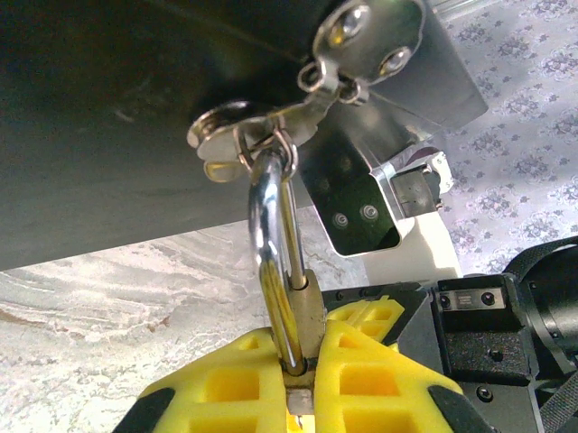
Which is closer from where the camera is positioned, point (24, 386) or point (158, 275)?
point (24, 386)

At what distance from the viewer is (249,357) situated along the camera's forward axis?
0.244 feet

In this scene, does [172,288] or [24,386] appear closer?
[24,386]

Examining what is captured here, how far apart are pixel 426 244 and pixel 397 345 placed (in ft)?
0.22

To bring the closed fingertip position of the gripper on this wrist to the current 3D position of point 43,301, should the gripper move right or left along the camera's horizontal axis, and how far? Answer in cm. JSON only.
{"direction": "left", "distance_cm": 8.9}

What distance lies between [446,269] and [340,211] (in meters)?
0.06

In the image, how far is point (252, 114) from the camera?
73mm

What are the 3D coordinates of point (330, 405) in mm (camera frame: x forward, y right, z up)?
(57, 7, -31)

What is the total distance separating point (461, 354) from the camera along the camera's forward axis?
14.3cm

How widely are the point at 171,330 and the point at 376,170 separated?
123 millimetres

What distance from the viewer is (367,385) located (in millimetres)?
70

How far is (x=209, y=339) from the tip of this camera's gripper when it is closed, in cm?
10.9

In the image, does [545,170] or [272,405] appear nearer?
[272,405]

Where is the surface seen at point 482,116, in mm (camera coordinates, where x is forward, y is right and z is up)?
(651, 363, 185)

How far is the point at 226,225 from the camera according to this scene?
210mm

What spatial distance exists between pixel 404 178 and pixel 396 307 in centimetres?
6.0

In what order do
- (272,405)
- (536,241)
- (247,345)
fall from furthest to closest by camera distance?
1. (536,241)
2. (247,345)
3. (272,405)

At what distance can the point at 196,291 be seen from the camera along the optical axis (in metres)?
0.18

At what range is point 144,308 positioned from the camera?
159 mm

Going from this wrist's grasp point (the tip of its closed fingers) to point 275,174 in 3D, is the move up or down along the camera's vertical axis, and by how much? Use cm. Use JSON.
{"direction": "up", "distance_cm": 4.3}

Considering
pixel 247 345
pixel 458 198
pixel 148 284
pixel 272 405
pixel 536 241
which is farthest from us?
pixel 458 198

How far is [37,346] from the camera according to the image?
122 millimetres

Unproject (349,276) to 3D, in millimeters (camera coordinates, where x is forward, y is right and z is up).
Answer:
(344, 61, -58)

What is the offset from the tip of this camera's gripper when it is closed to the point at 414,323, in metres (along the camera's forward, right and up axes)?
(0.034, 0.044, -0.004)

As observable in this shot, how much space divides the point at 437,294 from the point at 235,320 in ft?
0.37

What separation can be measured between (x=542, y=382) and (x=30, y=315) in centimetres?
25.5

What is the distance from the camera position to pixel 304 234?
27.9 cm
